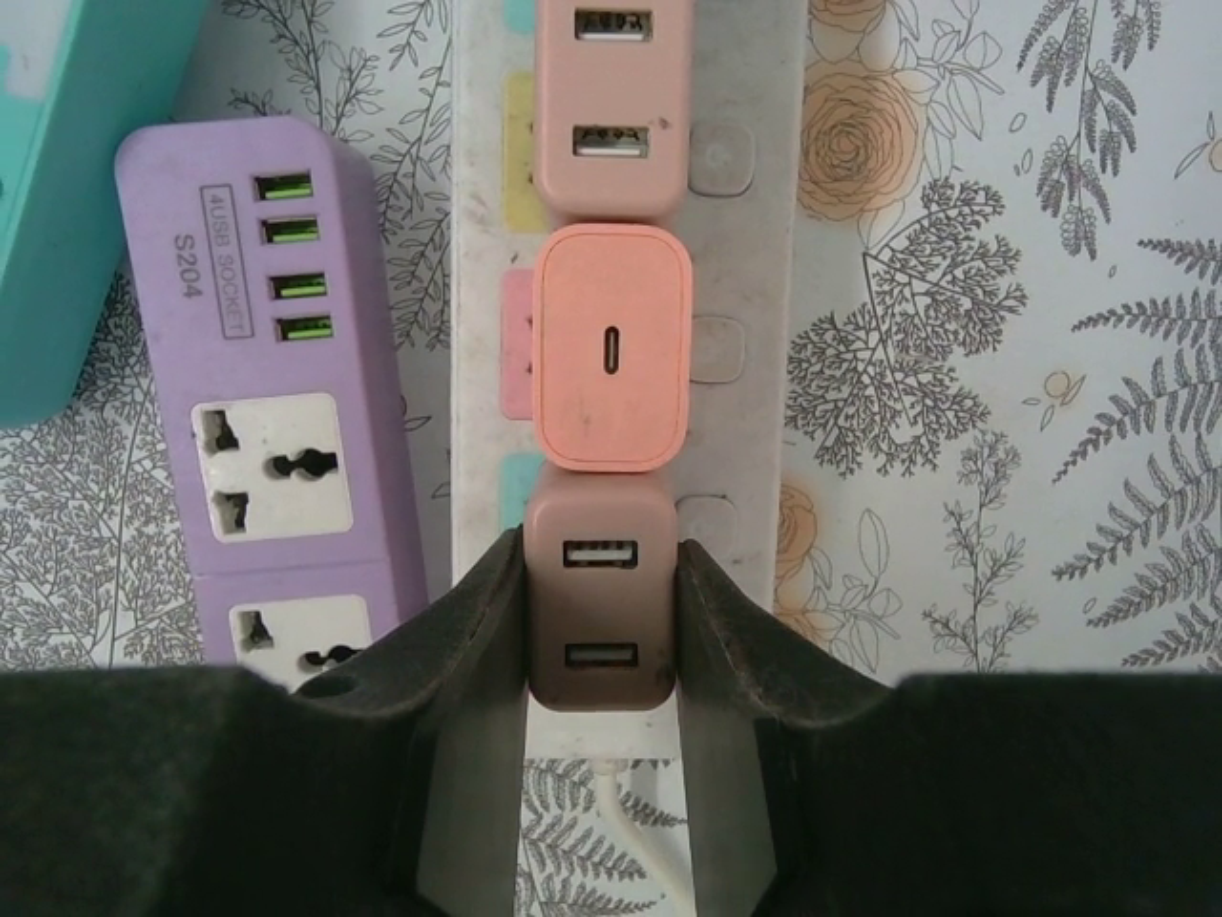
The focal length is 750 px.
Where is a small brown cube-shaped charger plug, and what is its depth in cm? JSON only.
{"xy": [602, 608], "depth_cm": 12.7}
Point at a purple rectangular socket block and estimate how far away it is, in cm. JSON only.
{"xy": [268, 383], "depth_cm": 17.3}
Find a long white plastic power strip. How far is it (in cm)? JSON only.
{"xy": [741, 232], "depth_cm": 16.7}
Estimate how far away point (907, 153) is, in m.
0.20
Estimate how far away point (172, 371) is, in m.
0.17
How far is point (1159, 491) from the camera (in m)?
0.22
